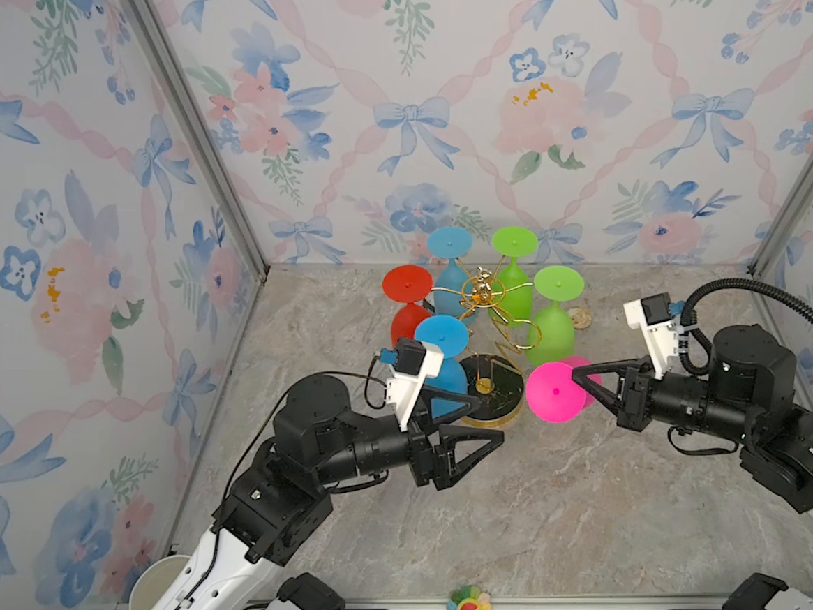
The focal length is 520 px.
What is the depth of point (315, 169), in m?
1.066
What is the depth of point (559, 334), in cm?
83.6
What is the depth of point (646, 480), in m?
0.915
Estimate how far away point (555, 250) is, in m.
1.244
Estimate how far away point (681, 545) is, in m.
0.844
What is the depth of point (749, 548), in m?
0.842
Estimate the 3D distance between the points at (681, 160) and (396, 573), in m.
0.932
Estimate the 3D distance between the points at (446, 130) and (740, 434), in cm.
75.5
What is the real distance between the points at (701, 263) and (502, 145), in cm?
59.2
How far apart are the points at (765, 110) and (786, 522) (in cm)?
73.6
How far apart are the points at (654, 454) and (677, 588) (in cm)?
22.1
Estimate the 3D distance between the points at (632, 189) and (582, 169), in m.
0.124
